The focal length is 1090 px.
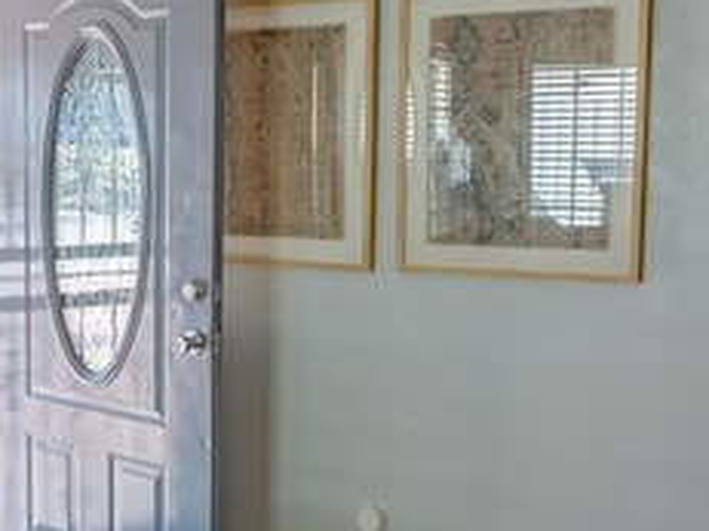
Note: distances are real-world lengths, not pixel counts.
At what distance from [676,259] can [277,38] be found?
117 centimetres

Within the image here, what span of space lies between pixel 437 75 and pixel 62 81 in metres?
1.04

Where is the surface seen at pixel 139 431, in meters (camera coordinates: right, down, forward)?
(-0.60, 0.46, 2.99)

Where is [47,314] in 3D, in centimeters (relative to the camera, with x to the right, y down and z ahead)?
(-90, 15, 311)

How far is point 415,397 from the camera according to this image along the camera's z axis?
3.03 meters

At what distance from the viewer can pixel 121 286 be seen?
2984mm

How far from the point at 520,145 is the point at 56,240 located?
130cm

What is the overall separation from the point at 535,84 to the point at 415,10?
0.36 meters

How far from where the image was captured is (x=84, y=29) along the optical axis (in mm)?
2955

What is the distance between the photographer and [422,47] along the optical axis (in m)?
2.92

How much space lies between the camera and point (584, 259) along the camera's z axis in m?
2.85

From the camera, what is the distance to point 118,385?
302 cm

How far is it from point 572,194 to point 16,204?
1545mm

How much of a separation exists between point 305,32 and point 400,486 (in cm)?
127

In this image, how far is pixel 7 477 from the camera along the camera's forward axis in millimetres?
3269

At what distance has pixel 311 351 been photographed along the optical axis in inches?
123

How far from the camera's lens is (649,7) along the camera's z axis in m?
2.75

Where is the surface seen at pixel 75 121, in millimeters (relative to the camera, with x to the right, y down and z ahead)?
(-797, -414, 3019)
